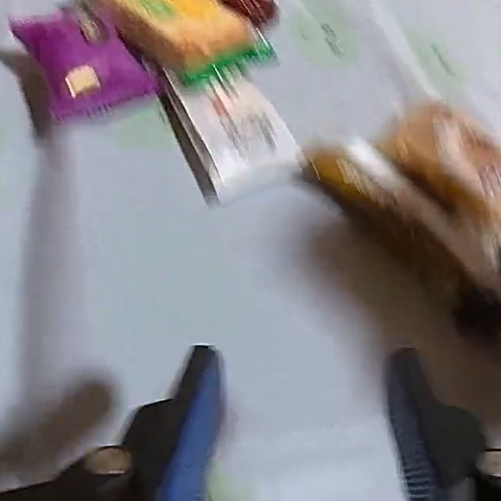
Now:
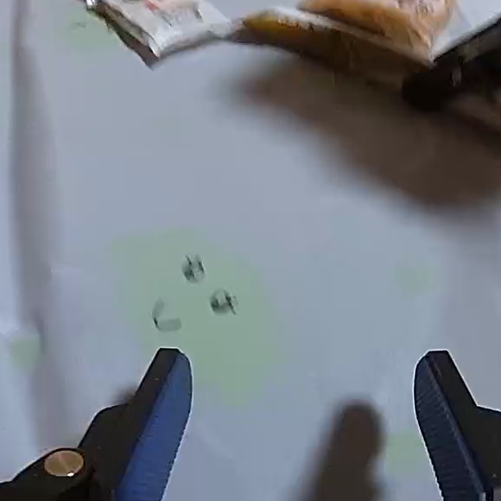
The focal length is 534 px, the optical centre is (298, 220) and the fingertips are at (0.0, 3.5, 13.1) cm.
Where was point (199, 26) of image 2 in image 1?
[268, 157]
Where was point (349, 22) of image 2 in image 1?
[423, 185]
